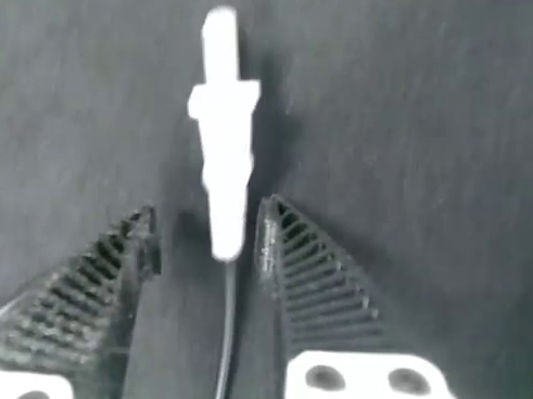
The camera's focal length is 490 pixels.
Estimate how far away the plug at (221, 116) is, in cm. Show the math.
Physical span ≈ 5.7 cm
Endpoints: (210, 238), (232, 8)
Span in the image = sqrt((232 - 210)^2 + (238 - 8)^2) = 231 px
Depth = focal length * physical span / span in the image = 490 * 5.7 / 231 = 12.1 cm
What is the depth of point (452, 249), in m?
0.122
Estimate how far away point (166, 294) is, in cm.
12.8
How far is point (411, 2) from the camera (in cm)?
11.7
